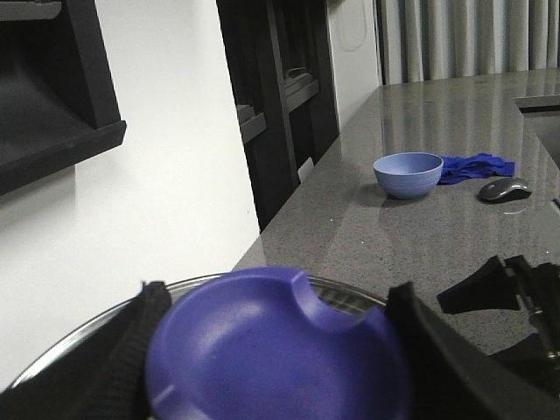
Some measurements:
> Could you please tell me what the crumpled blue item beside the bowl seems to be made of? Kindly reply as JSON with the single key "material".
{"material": "fabric"}
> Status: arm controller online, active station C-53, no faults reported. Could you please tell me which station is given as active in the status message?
The active station is C-53.
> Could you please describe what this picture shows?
A smooth dark blue object sits between black gripper fingers in the foreground, with a grey surface behind it holding a light blue bowl, a crumpled blue cloth and a dark computer mouse.
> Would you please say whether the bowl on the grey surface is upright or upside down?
Upright
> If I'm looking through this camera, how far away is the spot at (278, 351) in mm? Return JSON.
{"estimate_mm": 92}
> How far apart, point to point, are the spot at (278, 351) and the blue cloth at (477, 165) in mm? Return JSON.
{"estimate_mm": 997}
